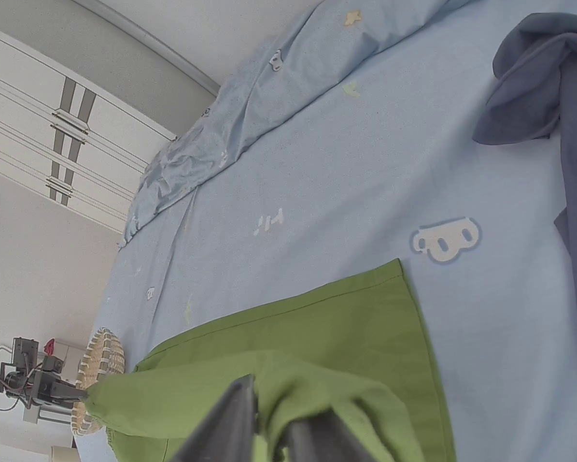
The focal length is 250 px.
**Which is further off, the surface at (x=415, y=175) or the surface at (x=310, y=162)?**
The surface at (x=310, y=162)

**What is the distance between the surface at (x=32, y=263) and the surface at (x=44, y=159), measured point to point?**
Around 50.7 inches

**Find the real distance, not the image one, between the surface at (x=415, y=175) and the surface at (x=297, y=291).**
Around 6.1 inches

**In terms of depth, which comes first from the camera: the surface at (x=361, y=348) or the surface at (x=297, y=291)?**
The surface at (x=361, y=348)

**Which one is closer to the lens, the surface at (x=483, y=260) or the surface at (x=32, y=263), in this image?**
The surface at (x=483, y=260)

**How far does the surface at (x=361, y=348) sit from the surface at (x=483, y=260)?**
Around 4.2 inches

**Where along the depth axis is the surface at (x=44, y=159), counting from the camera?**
Around 49.9 inches

